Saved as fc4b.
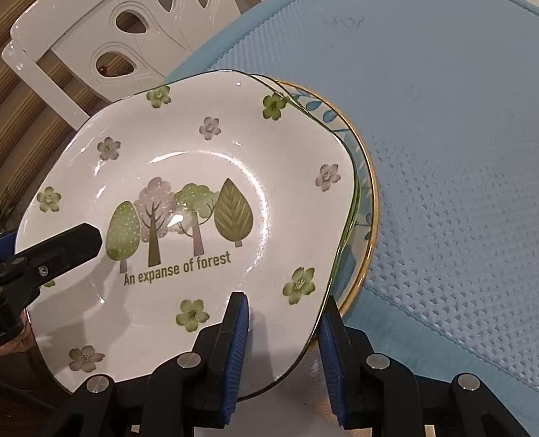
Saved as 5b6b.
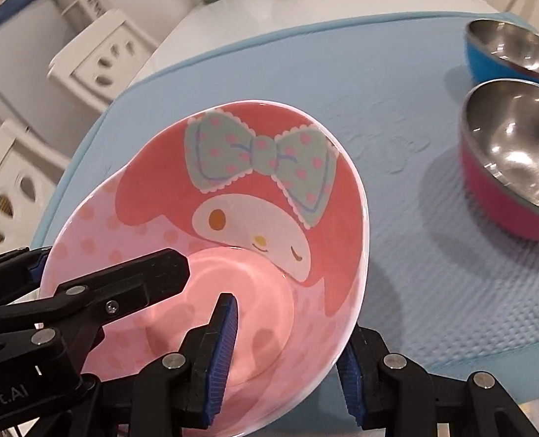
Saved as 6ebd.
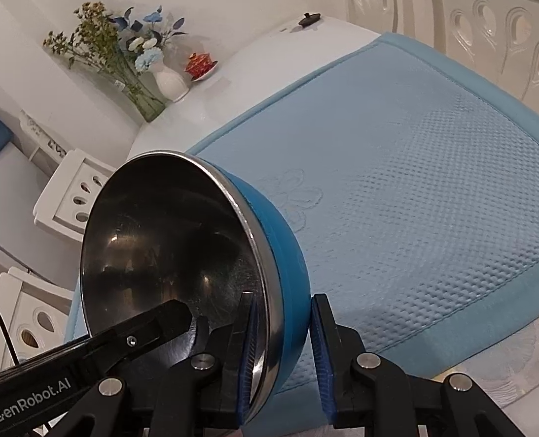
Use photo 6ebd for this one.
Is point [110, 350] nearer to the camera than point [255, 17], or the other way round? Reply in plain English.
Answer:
It looks like point [110, 350] is nearer.
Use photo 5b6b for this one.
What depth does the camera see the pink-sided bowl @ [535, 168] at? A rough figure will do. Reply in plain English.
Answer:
It's roughly 16 cm from the lens.
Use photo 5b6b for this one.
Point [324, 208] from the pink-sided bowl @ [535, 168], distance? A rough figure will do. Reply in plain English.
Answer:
~19 cm
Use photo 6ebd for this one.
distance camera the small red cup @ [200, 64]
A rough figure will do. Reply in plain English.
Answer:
About 91 cm from the camera.
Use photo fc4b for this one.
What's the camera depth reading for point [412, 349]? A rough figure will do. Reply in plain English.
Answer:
Somewhere near 13 cm.
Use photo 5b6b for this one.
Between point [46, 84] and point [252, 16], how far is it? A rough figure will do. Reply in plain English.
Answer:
That's roughly 83 cm.
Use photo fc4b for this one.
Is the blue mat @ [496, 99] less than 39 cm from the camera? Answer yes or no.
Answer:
Yes
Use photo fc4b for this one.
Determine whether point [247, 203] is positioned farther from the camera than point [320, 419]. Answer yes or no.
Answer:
Yes
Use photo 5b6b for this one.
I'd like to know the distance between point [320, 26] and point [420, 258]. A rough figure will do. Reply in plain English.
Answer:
roughly 38 cm
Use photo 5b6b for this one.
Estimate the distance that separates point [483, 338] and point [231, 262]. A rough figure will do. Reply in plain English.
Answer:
I get 16 cm.
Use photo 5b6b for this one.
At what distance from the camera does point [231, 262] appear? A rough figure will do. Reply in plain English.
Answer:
16 cm, roughly.
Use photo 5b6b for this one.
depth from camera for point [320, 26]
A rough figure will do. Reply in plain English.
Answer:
39 cm.
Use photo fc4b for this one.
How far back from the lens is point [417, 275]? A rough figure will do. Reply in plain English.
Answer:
It's roughly 15 cm from the lens.
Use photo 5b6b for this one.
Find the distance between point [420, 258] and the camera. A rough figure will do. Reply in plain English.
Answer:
It's 18 cm away.
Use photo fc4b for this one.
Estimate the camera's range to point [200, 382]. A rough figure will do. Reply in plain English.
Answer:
I'd estimate 7 cm.
